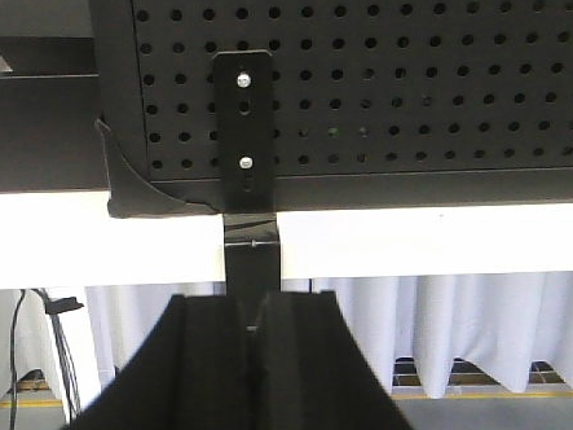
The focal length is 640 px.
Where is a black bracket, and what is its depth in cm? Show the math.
Position in the image: (242, 73)
Opposite edges: (223, 188), (274, 186)
Apparent span = sqrt((274 - 223)^2 + (188 - 186)^2) = 51 px
Real span ≈ 2.8 cm
Depth = focal length * real span / apparent span = 640 * 2.8 / 51 = 35.1 cm
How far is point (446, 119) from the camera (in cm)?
33.9
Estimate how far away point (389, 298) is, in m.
1.240
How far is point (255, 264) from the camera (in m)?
0.338
